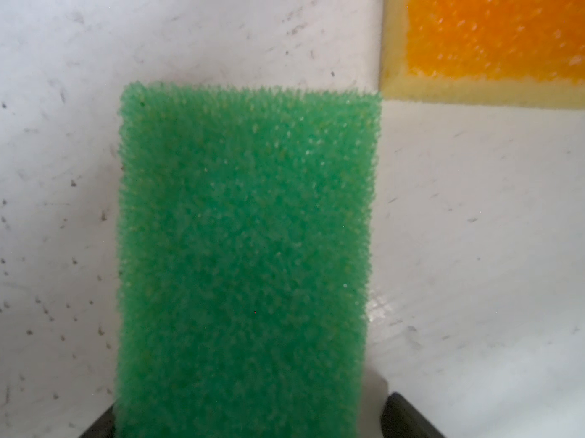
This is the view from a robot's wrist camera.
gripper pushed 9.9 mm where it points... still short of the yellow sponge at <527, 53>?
Yes.
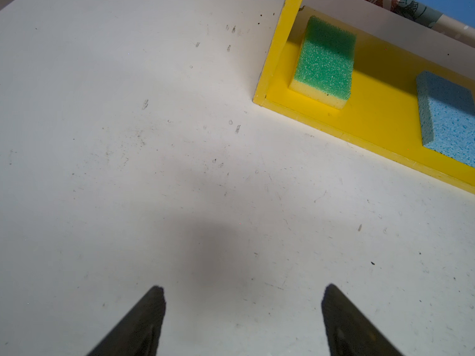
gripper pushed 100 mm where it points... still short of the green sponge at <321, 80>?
Yes.
